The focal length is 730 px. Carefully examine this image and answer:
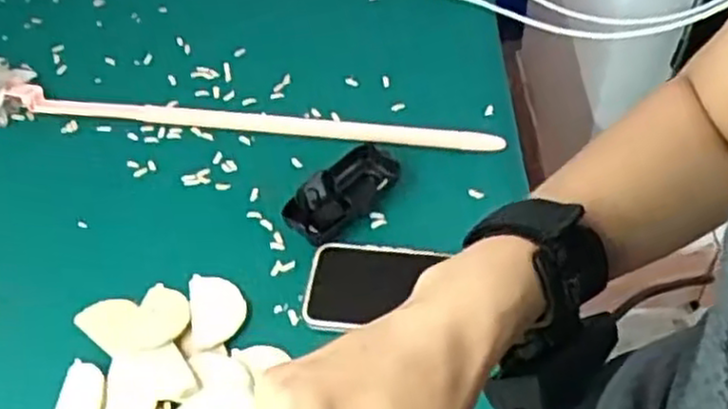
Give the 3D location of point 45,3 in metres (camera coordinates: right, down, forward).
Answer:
(-0.375, -0.237, 0.864)

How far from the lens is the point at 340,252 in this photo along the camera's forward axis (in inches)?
24.06

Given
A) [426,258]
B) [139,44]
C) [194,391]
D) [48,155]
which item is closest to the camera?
[194,391]

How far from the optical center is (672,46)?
0.898 meters

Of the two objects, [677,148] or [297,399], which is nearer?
[297,399]

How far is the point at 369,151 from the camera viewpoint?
66.6 cm

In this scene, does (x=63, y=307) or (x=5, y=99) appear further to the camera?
(x=5, y=99)

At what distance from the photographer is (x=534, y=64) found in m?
1.463

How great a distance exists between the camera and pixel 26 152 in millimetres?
728

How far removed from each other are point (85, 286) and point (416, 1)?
46.4 cm

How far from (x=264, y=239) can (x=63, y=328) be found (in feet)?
0.596

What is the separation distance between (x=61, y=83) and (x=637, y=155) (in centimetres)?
63.6

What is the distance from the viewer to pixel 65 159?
2.353 feet

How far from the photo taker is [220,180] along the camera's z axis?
686 mm

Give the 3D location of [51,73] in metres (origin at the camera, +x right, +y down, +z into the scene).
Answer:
(-0.335, -0.140, 0.786)

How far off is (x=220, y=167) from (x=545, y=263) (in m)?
0.453

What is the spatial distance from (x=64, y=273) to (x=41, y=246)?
0.038 m

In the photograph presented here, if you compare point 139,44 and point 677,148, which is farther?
point 139,44

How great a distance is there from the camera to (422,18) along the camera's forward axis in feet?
2.745

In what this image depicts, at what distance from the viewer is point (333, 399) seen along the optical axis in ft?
0.814

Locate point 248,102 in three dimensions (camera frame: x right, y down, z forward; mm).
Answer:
(-117, -103, 743)

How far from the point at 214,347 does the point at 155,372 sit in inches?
1.84

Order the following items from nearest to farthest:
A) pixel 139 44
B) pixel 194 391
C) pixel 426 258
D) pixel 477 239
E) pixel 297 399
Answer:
pixel 297 399 → pixel 477 239 → pixel 194 391 → pixel 426 258 → pixel 139 44
